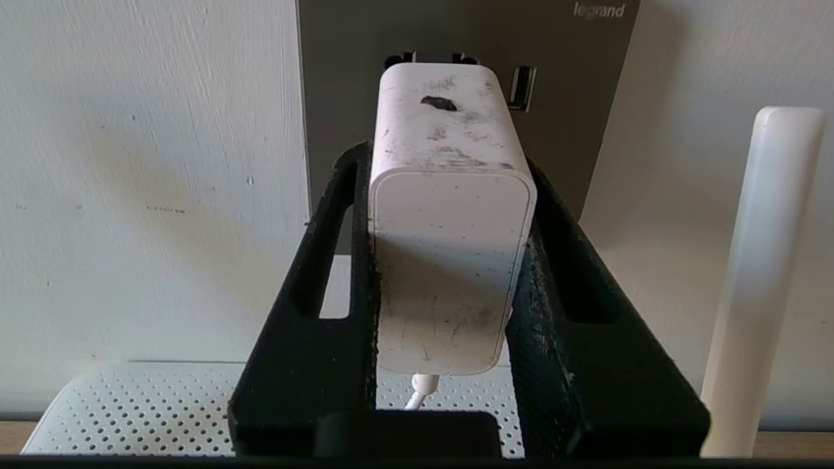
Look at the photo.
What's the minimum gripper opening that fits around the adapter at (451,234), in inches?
About 1.1 in
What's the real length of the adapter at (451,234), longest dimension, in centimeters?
About 7.1 cm
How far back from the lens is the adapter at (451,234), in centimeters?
About 9.7 cm
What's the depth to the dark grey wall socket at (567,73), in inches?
About 5.7 in
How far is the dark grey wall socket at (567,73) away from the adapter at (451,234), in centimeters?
About 7.3 cm
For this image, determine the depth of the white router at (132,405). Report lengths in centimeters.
About 19.8 cm
